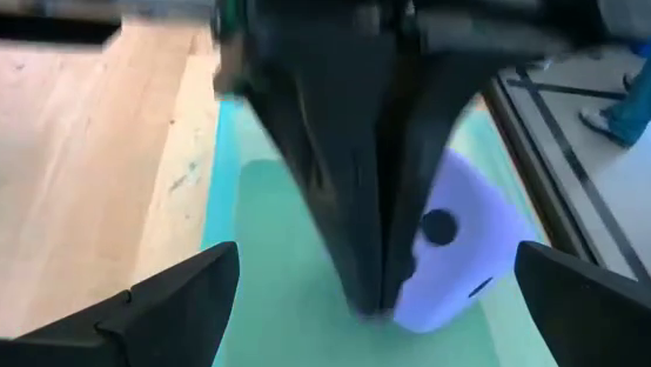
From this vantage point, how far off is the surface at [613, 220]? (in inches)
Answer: It's about 54.4 in away.
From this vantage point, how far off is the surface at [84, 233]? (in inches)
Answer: It's about 9.5 in away.
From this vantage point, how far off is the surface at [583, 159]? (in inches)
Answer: It's about 62.1 in away.
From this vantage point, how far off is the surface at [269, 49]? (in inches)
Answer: It's about 2.9 in away.
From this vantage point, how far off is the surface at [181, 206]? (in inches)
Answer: It's about 10.4 in away.
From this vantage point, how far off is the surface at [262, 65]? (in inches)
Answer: It's about 3.0 in away.
